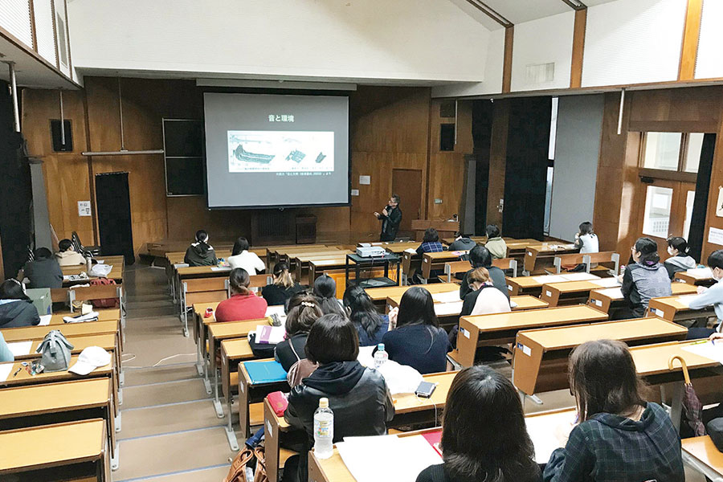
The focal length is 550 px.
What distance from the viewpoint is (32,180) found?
8.84 m

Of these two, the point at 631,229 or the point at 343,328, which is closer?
the point at 343,328

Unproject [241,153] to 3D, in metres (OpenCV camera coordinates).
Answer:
(-2.21, -1.62, 10.13)

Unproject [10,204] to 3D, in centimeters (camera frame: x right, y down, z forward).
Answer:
(-473, -49, 741)

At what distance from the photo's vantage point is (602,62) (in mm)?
7551

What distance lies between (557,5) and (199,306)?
6547 mm

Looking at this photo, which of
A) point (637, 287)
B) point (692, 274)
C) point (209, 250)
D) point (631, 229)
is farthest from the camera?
point (631, 229)

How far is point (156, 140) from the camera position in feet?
34.6

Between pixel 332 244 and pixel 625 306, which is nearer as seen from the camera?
pixel 625 306

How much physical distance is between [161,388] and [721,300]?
4.95 m

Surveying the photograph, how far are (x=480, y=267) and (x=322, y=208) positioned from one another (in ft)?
24.3

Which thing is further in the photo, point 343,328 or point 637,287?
point 637,287

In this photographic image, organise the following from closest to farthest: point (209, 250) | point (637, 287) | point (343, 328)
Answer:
point (343, 328) < point (637, 287) < point (209, 250)

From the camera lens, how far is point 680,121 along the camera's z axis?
7.48m

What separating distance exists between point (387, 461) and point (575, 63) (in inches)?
288

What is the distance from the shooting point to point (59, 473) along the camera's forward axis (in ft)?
9.23

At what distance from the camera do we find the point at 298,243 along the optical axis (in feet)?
36.7

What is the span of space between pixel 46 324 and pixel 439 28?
24.7ft

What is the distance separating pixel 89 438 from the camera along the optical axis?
2.65m

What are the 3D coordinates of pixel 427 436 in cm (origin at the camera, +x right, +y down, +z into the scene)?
(31, 90, 254)

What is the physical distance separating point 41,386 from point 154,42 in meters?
6.14

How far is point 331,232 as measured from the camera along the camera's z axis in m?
12.1

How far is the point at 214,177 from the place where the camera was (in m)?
10.0
